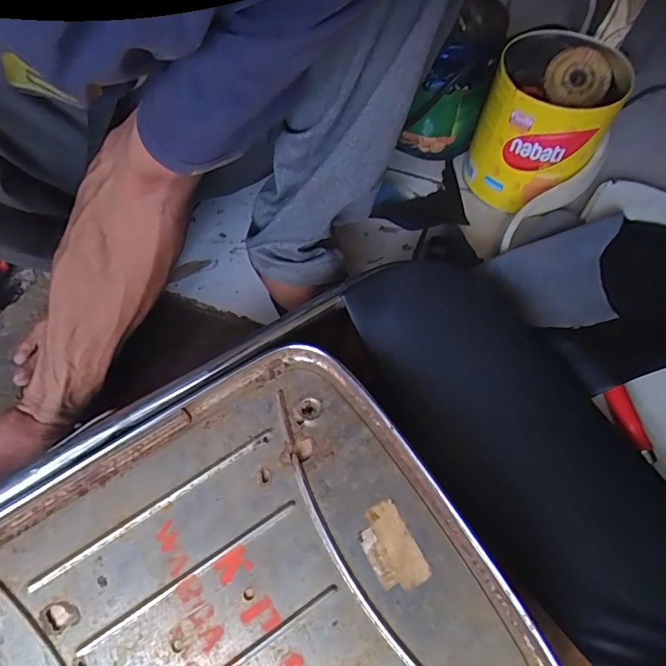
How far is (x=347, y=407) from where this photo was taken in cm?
42.1

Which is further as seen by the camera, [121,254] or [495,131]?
[495,131]

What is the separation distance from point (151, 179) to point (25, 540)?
0.300 m

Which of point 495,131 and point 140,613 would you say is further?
point 495,131

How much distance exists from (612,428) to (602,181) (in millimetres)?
321

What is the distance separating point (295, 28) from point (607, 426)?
44.6 centimetres

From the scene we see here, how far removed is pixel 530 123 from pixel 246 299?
0.364 meters

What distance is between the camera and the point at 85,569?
0.370m

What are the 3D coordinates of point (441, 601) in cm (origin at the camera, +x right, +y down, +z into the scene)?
(8.3, 20.6, 36.7)

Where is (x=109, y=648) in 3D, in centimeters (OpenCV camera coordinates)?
(-16.3, 23.0, 34.9)

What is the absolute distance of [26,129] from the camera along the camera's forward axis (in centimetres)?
35.5

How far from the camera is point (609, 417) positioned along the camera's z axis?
0.481 metres

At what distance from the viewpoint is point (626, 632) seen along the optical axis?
36.9cm

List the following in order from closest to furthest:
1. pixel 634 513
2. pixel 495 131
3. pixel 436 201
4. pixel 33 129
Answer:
pixel 33 129, pixel 634 513, pixel 495 131, pixel 436 201

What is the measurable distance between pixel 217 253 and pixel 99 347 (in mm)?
216

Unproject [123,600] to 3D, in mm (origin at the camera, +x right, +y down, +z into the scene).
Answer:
(-159, 202, 362)

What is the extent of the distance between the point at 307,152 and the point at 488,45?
330 mm

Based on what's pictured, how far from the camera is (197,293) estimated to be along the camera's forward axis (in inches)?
22.41

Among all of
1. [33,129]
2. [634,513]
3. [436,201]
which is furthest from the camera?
[436,201]

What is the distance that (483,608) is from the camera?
0.369m

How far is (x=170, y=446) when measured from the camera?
0.409 meters

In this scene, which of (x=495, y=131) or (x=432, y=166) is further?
(x=432, y=166)

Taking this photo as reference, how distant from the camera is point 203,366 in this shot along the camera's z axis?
422 mm
